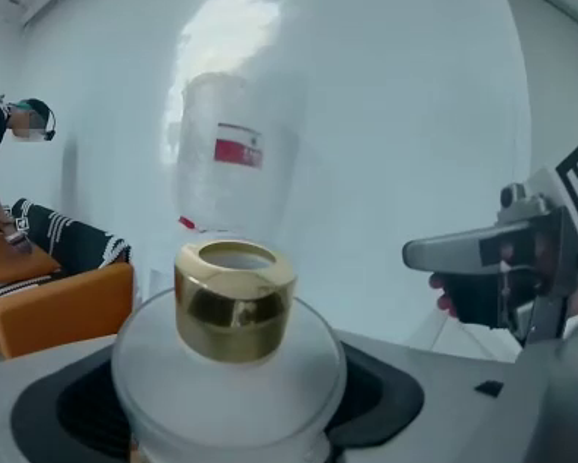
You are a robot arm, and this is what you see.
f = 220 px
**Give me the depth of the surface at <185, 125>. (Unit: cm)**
Roughly 54.9 cm.

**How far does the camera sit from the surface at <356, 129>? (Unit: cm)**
Roughly 75.7 cm.

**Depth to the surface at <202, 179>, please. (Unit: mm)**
Maybe 568 mm.

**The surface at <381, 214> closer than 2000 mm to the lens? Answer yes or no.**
yes

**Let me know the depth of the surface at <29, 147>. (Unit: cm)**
Its depth is about 96.7 cm.

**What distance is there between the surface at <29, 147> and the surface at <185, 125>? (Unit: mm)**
Roughly 1927 mm.

